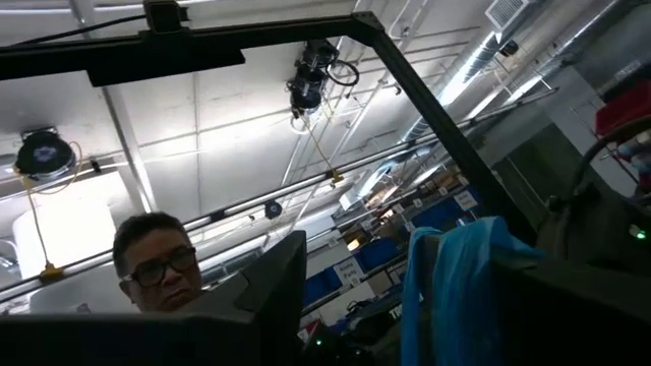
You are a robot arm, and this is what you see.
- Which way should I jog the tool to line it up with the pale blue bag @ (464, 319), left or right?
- right
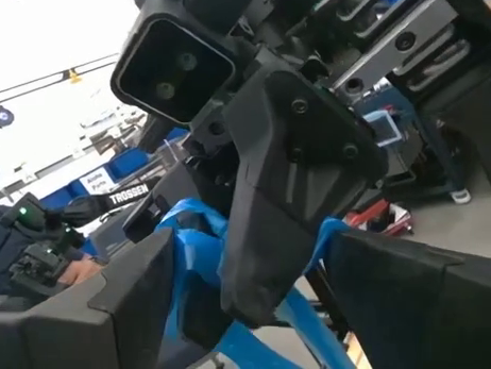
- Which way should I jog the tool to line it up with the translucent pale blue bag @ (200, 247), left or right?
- left
